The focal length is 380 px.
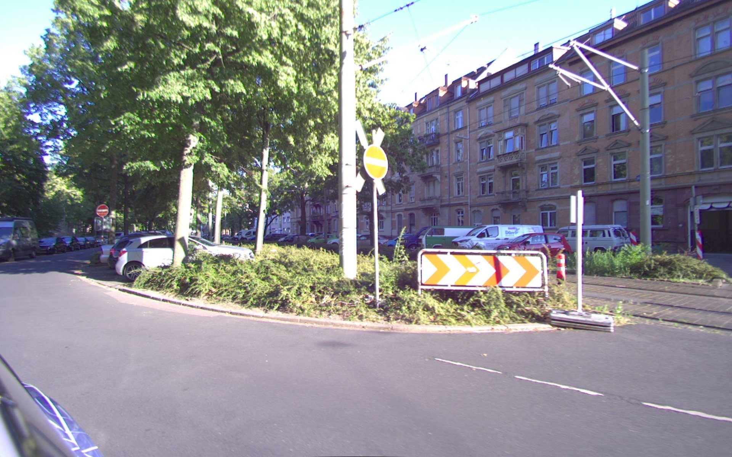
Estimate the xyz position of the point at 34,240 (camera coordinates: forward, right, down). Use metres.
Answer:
(26.83, -23.00, 0.91)

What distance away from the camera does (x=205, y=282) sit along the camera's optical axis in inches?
335

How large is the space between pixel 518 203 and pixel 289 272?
3259 cm

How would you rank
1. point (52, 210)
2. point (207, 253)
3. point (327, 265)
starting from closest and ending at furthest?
point (327, 265), point (207, 253), point (52, 210)

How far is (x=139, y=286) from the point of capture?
391 inches

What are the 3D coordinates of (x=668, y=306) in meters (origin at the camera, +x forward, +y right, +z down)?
(6.76, 5.47, 1.37)

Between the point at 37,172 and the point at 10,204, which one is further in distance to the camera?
the point at 10,204

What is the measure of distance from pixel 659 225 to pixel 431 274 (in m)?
27.7

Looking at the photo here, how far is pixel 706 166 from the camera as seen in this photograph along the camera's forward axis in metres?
23.8

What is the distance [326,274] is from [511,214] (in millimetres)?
33175

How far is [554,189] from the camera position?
33031mm

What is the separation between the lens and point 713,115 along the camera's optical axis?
23375 millimetres

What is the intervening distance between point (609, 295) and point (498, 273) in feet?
9.99

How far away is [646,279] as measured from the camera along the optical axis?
10141 millimetres

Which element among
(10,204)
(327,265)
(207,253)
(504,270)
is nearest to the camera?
(504,270)

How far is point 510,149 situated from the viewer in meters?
36.0

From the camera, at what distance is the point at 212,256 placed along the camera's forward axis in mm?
9659

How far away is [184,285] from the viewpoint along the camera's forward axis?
359 inches

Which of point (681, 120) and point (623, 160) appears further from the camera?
point (623, 160)

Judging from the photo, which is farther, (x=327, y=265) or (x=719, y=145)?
(x=719, y=145)

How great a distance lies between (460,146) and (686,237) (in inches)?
917

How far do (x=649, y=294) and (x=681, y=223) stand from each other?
2257cm

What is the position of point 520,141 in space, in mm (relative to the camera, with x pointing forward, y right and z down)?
(35187, 14830, -7727)
